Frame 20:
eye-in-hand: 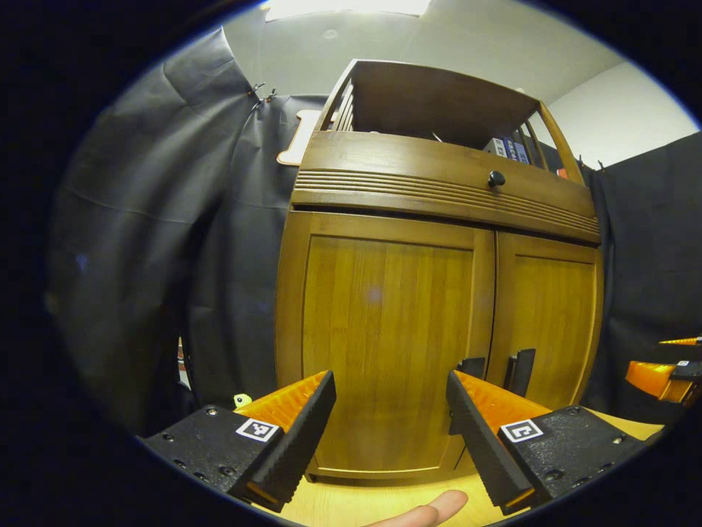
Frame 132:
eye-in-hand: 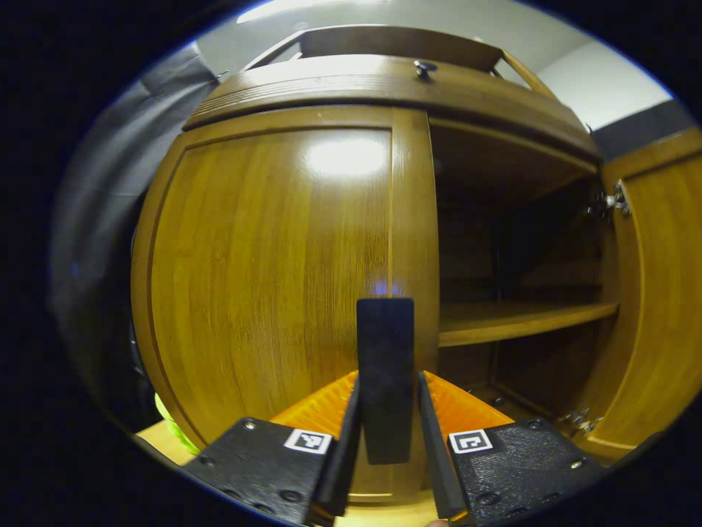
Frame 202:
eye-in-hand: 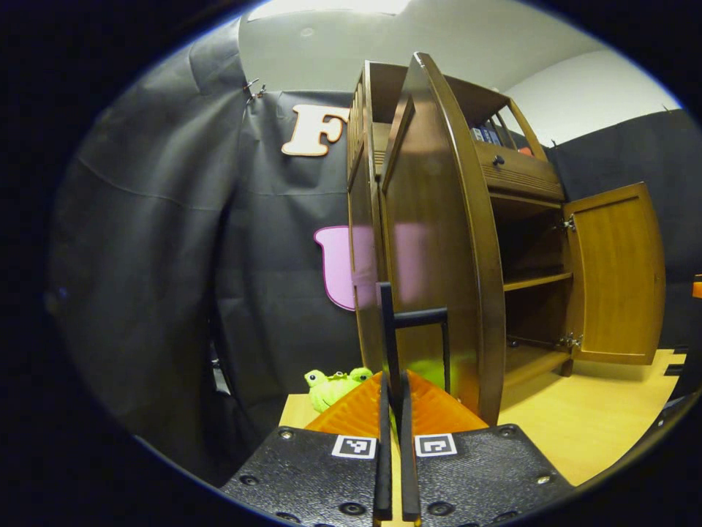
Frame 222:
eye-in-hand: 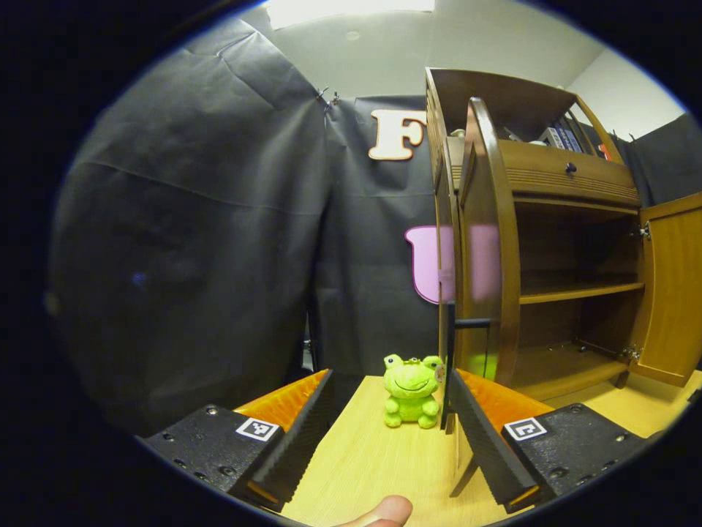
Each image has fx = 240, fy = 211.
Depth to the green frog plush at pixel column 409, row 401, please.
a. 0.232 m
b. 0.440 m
b
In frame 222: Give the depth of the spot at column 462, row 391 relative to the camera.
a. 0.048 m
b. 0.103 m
b
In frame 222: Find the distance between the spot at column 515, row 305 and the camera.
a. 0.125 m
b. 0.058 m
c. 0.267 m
a
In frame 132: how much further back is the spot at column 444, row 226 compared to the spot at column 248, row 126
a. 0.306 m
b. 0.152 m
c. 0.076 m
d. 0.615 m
a
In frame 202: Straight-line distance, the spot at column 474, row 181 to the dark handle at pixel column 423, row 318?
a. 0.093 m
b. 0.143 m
a
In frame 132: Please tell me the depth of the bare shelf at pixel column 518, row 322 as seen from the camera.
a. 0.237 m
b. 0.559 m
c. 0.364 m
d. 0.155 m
d
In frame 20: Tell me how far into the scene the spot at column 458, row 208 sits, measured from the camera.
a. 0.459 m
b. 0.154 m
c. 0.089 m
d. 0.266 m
d
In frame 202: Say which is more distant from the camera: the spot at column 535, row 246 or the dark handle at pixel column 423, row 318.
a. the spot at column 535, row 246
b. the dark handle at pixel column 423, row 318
a
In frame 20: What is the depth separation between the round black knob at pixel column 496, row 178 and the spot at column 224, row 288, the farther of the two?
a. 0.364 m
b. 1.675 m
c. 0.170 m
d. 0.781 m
a
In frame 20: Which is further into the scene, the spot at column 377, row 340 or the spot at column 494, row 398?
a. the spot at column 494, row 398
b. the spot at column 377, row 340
b
